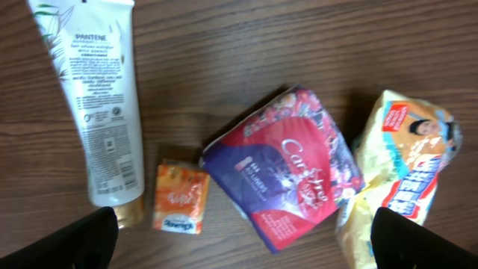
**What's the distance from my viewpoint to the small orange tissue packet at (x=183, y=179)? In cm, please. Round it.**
It's about 24cm away.

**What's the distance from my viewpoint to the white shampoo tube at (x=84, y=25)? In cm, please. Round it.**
It's about 19cm away.

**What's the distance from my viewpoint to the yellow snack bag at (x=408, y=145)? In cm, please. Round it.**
It's about 23cm away.

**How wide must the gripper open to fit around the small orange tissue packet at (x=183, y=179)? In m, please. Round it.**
Probably around 0.05m.

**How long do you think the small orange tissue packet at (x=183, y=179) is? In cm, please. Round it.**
It's 8cm long.

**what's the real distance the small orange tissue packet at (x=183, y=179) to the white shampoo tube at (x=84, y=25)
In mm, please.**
I'd say 156mm.

